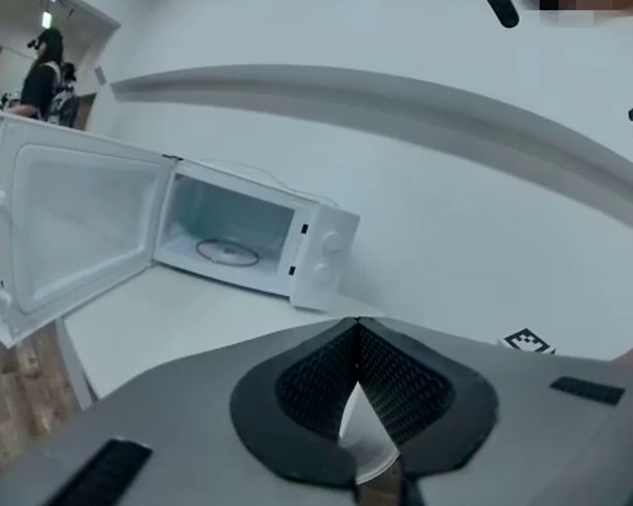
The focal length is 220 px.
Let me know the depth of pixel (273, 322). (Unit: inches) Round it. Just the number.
18
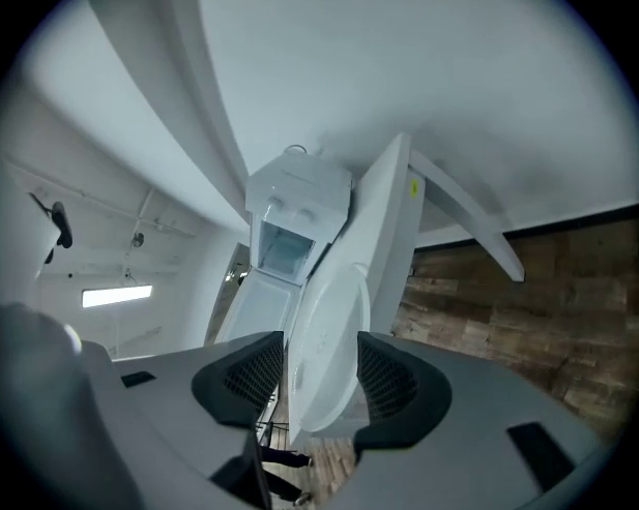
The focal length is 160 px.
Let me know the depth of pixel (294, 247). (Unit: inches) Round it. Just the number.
30
